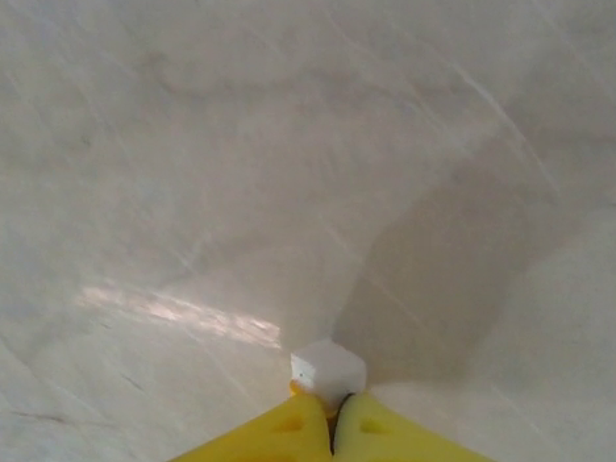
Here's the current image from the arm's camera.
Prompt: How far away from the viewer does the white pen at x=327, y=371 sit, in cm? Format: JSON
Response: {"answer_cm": 9.5}

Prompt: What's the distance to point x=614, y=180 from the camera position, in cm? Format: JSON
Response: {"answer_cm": 8.2}

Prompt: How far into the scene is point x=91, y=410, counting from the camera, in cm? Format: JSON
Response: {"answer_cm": 11.7}

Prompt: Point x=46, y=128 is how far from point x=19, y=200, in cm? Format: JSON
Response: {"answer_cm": 1.7}

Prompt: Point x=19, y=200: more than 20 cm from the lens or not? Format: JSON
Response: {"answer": false}

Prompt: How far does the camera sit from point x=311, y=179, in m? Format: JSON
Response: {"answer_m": 0.090}

